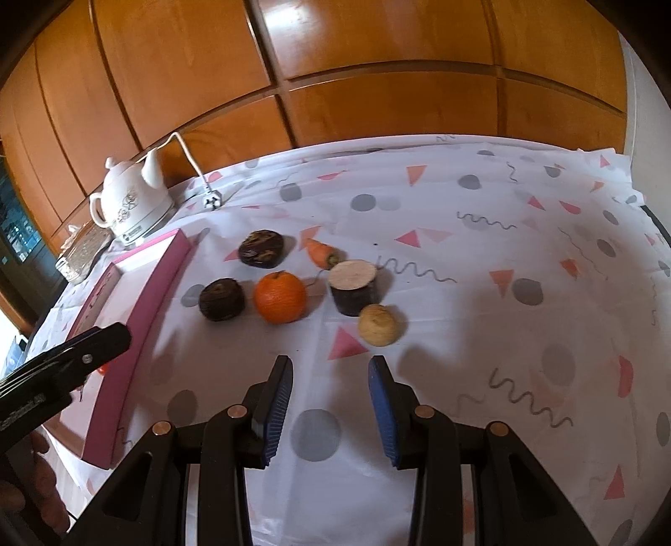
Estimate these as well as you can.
Distance from camera to the point at (226, 386): does it exceed 40 centimeters? Yes or no? -> no
For this photo, is the point at (334, 313) or the point at (400, 236) closer to the camera? Tell me briefly. -> It looks like the point at (334, 313) is nearer.
depth from camera for the point at (183, 312)
Round it. Tell me briefly. -> Estimated at 23 centimeters.
